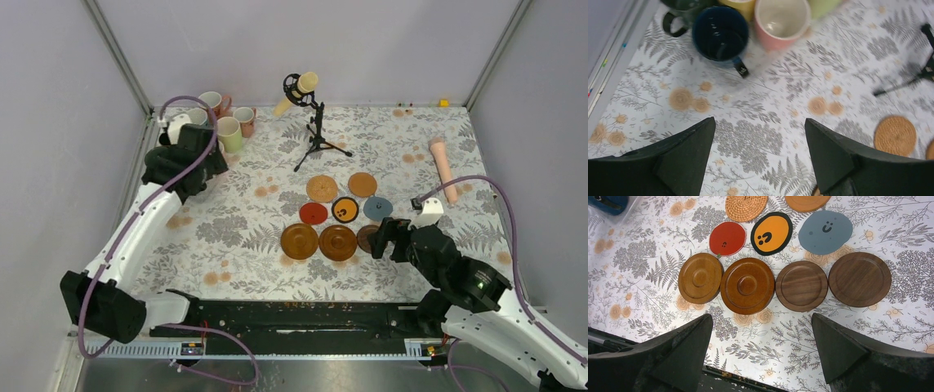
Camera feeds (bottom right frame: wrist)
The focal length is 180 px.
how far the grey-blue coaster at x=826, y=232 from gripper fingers The distance from the fingertips to the grey-blue coaster at x=826, y=232 is 9.3 inches.
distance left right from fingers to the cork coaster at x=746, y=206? The off-center distance of the cork coaster at x=746, y=206 from the gripper centerline is 1.3 inches left.
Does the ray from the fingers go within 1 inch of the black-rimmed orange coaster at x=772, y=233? no
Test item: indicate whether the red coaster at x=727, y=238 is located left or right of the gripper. Horizontally, the red coaster at x=727, y=238 is offset from the gripper to the left.
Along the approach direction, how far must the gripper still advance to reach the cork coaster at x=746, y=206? The approach depth from the fingertips to the cork coaster at x=746, y=206 is about 11.8 inches.
